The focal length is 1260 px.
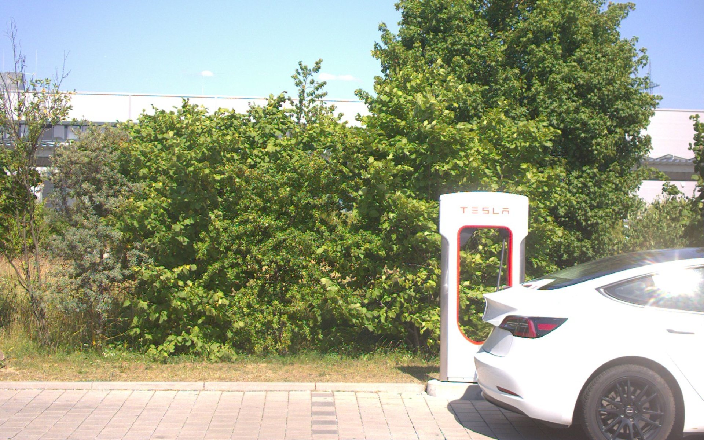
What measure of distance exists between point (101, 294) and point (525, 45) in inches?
245

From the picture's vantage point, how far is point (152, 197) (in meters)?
13.4

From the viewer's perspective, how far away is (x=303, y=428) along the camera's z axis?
385 inches

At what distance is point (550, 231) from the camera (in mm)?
13560

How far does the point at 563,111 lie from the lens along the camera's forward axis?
1561cm

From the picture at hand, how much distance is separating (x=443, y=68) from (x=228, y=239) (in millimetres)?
3279

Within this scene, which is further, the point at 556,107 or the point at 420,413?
the point at 556,107

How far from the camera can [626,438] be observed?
900cm

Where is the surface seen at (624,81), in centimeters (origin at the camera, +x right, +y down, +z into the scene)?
(344, -167, 1571)

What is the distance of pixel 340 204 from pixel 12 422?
489 cm

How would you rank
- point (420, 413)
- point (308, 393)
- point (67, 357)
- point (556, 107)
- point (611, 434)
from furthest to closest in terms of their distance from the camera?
1. point (556, 107)
2. point (67, 357)
3. point (308, 393)
4. point (420, 413)
5. point (611, 434)

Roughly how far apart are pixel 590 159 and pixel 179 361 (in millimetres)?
6519

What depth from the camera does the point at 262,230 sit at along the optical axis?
43.6ft

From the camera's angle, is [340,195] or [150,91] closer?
[340,195]

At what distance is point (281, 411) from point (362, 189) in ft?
11.8

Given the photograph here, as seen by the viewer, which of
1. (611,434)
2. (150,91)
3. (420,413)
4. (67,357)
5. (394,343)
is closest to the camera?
(611,434)

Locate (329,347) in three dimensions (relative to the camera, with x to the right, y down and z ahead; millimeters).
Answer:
(-233, 1481, 14182)

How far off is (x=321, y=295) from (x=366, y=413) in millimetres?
3098

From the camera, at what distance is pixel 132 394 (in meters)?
11.1

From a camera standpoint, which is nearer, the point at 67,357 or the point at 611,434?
the point at 611,434

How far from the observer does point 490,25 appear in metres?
16.3

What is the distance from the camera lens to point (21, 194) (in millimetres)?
14080

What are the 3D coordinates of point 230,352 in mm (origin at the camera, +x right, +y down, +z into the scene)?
(-1267, 1450, 13335)
